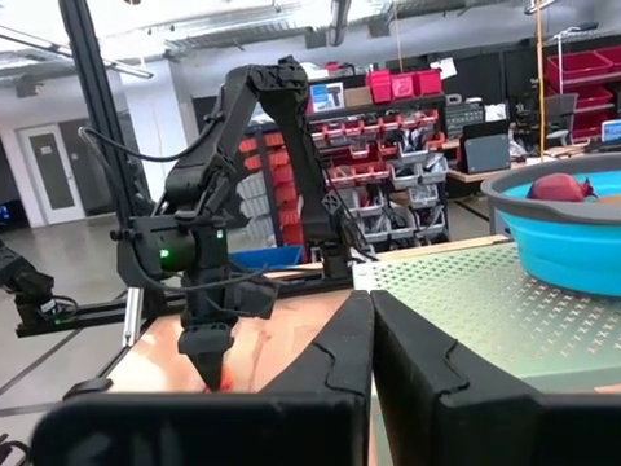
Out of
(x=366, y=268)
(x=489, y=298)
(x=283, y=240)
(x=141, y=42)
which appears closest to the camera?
(x=489, y=298)

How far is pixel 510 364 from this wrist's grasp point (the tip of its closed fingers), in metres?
0.172

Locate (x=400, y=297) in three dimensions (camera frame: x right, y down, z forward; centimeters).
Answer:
(7.7, 5.5, 35.6)

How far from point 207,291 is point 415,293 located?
251mm

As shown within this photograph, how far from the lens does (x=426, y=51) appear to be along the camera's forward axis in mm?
4783

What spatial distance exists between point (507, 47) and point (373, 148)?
3.229 meters

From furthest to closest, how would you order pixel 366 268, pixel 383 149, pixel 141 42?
pixel 141 42 → pixel 383 149 → pixel 366 268

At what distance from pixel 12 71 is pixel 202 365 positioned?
229.47 inches

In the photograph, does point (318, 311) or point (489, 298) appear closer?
point (489, 298)

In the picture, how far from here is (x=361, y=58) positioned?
4907mm

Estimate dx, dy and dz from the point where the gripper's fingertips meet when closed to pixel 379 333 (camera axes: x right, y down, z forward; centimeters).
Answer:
(-0.1, 0.1, -2.5)

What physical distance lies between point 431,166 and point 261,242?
1280 millimetres

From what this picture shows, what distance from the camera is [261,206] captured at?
9.398 ft

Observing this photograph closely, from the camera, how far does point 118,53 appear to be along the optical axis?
4.934 meters

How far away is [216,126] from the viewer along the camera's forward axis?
54.9 centimetres

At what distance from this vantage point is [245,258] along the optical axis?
271.1 centimetres

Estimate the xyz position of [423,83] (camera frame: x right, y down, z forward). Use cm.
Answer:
(61.5, -80.9, 224.0)

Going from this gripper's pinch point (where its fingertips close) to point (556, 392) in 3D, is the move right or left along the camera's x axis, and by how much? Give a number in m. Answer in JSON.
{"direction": "right", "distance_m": 0.122}

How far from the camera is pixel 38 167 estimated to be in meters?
5.168

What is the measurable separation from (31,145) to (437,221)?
16.400 feet

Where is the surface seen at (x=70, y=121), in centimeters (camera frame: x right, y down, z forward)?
(-285.1, -133.2, 506.3)

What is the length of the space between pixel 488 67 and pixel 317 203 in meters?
4.688

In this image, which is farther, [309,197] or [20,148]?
[20,148]

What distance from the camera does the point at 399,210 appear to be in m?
2.411

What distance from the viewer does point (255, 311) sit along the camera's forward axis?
1.752 ft

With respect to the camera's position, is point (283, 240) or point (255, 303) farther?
point (283, 240)

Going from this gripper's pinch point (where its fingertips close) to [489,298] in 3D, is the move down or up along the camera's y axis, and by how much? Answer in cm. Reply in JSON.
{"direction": "down", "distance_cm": 3.2}
